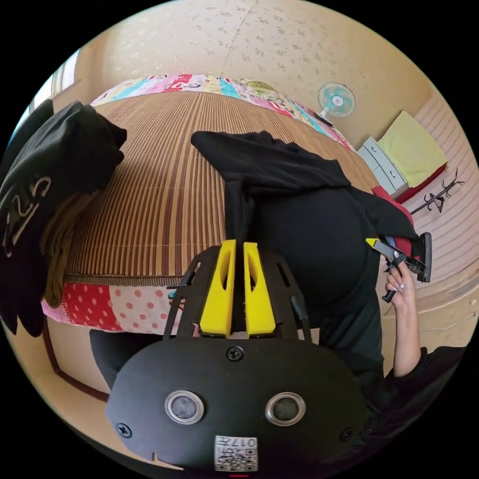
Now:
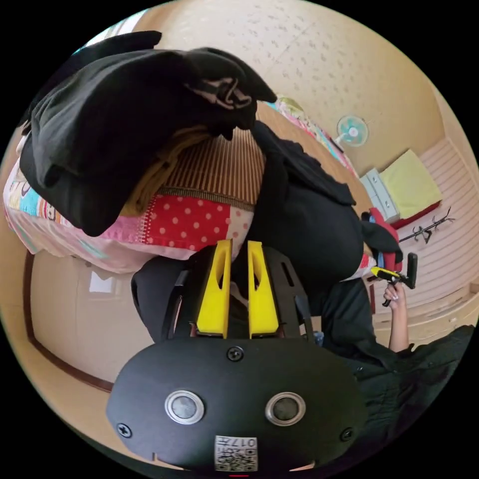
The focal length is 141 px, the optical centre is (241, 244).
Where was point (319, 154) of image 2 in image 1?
[297, 136]
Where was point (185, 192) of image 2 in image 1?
[76, 279]
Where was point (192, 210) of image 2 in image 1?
[84, 297]
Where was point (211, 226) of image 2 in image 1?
[101, 310]
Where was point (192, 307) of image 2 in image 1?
on the gripper
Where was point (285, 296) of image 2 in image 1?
on the gripper
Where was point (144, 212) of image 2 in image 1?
[61, 303]
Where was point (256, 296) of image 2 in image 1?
moved
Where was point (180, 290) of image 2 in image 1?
on the gripper
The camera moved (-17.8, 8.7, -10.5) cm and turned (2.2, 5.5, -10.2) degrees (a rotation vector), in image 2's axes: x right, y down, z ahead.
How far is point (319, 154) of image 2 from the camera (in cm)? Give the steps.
In image 1: (297, 136)
Lens distortion: too large to triangulate
Estimated depth ≈ 65.2 cm
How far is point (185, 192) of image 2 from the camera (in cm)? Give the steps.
In image 1: (76, 279)
Lens distortion: too large to triangulate
Estimated depth ≈ 19.3 cm
